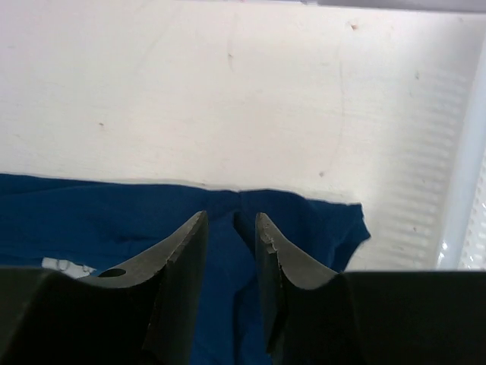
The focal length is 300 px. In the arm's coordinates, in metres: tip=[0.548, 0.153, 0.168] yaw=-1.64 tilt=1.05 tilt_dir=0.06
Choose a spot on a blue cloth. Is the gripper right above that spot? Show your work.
Blue cloth: pixel (95, 224)
Going straight down, the gripper lands at: (270, 226)
Gap right in the picture ≈ -0.199 m
Gap up in the picture ≈ 0.000 m
Picture right, in the arm's axes = (cos(yaw), sin(yaw)) = (cos(-1.64), sin(-1.64)) = (-0.069, -0.998)
Picture up, in the arm's axes = (-sin(yaw), cos(yaw)) = (0.998, -0.069)
Move = gap right * picture right + gap up * picture up = -0.199 * (-0.069, -0.998) + 0.000 * (0.998, -0.069) = (0.014, 0.199) m
Target = tip + move = (0.548, 0.153) + (0.014, 0.199) = (0.562, 0.352) m
Length of the move = sqrt(0.014^2 + 0.199^2) = 0.199 m
Lined up (within 0.02 m)? 0.199 >= 0.02, so no
